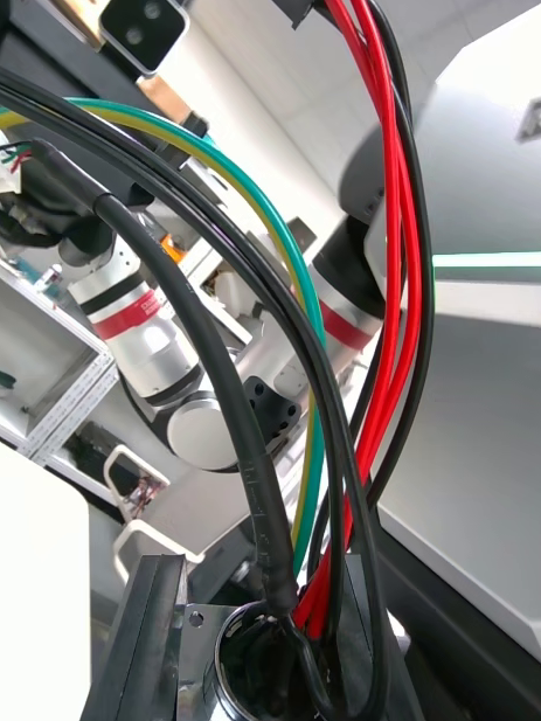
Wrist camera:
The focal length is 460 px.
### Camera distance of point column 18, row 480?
Depth: 0.772 m.

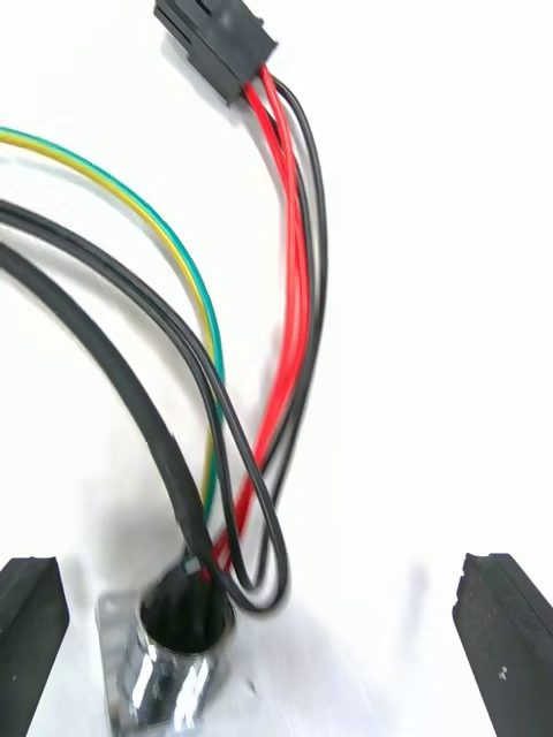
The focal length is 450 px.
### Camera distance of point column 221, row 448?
Depth: 0.120 m.

